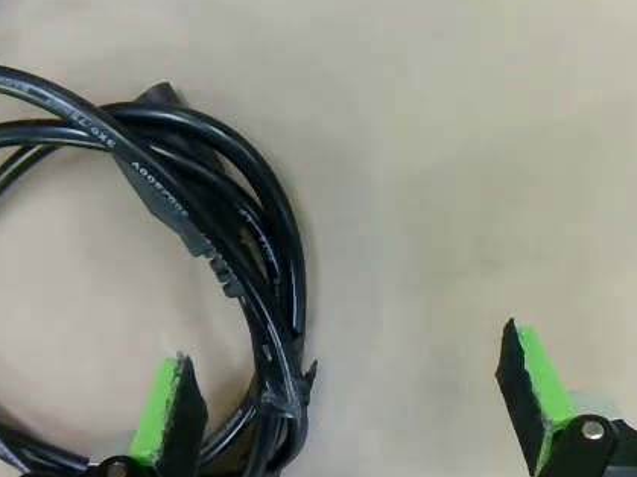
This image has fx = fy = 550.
proximity winner the spot at (x=146, y=245) vs the spot at (x=230, y=259):
The spot at (x=230, y=259).
camera depth of the spot at (x=295, y=96):
14.8 cm.
lens-to-spot at (x=488, y=283) distance:
16.6 cm.
distance between the spot at (x=484, y=142) and the spot at (x=292, y=451):
11.2 cm.
